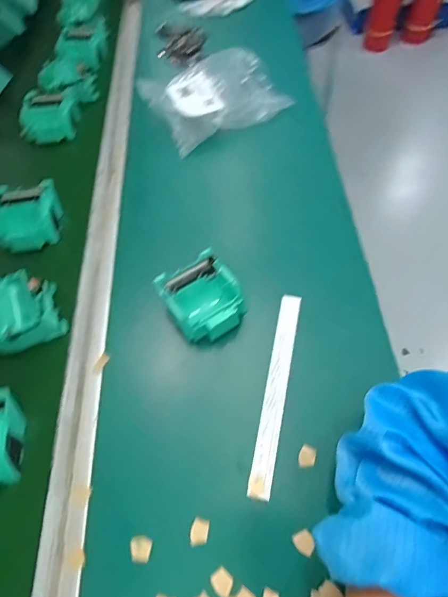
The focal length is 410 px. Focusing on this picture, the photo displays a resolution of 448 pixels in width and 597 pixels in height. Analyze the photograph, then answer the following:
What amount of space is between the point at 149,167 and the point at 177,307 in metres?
0.276

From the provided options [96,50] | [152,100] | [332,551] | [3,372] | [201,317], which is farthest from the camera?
[96,50]

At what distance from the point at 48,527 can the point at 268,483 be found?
192 millimetres

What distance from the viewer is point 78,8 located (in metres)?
0.789

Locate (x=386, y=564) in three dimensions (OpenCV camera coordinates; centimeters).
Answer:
(9.5, 15.5, 23.9)

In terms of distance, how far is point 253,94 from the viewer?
2.043ft

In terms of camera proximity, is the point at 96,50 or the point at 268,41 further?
the point at 268,41

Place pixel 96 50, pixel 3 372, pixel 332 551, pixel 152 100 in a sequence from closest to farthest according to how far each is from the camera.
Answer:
pixel 332 551, pixel 3 372, pixel 152 100, pixel 96 50

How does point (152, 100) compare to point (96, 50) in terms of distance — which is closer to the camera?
point (152, 100)

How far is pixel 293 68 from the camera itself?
854mm

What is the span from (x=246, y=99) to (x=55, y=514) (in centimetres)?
58.1

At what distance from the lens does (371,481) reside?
28.1 cm

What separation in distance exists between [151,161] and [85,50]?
30.2cm

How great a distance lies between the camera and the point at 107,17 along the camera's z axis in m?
0.811

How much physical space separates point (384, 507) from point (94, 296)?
0.354 m

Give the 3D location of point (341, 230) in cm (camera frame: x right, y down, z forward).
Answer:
(14.3, -8.3, 49.7)

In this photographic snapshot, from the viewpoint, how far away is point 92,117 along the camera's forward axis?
2.189ft

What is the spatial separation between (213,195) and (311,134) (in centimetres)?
16.0

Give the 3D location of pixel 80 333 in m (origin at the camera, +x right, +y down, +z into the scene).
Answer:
(-0.157, 0.038, 0.446)

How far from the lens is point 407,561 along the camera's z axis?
239mm

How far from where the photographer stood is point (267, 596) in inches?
12.45

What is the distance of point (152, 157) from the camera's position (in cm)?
59.6

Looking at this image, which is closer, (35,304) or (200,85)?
(35,304)
